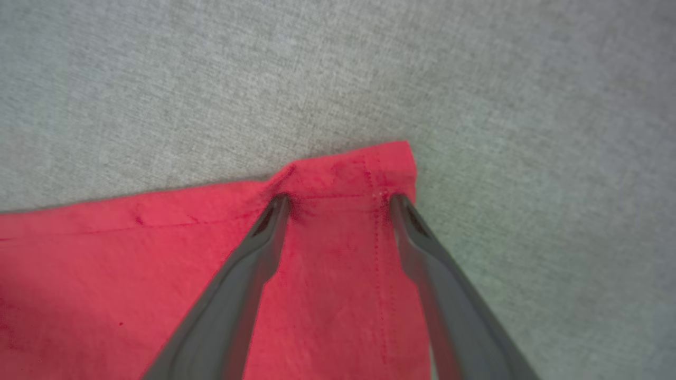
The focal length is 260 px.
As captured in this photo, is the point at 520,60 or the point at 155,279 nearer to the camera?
the point at 520,60

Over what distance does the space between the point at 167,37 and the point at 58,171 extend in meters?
0.076

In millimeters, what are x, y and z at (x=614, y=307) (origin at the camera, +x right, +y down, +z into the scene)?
(123, 53, 106)

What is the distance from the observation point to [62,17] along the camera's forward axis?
9.1 centimetres

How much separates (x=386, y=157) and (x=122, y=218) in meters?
0.109

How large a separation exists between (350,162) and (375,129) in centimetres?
1.5

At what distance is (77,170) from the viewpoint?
0.341 feet

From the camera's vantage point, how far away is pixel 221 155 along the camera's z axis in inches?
3.90

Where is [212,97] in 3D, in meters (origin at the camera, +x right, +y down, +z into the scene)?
(-0.046, -0.034, 0.095)

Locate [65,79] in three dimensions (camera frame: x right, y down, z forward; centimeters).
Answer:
(-10.8, -4.3, 9.6)

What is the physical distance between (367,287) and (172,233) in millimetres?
84

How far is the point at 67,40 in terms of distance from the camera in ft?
0.306

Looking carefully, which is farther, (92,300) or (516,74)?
(92,300)

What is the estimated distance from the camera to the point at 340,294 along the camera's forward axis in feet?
0.360

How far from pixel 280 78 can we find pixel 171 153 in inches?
2.06

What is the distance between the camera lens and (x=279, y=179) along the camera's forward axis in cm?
9.7

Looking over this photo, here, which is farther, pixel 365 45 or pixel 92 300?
pixel 92 300

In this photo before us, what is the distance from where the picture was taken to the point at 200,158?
0.328ft

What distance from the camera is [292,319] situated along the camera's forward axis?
0.114 meters

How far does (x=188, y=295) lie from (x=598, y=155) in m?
0.175

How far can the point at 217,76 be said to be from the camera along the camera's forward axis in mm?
93
